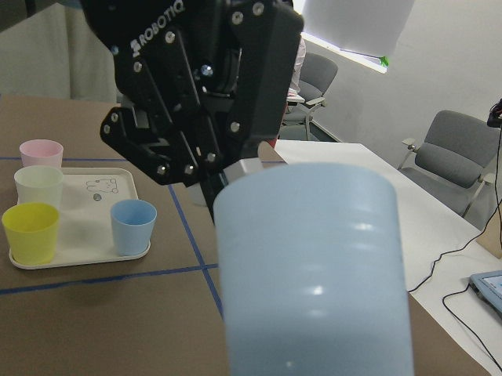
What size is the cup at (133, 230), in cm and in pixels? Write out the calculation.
True span ≈ 9.8 cm
Edges: (133, 199), (133, 254)
Span in the image = 254 - 199 = 55 px
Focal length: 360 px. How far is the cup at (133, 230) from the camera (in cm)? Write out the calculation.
Depth = focal length · true span / span in the image = 360 · 9.8 / 55 = 64.1 cm
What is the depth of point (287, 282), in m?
0.12
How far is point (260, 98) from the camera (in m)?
0.17
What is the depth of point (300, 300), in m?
0.12
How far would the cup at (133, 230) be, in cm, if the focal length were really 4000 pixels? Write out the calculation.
Depth = focal length · true span / span in the image = 4000 · 9.8 / 55 = 712.7 cm
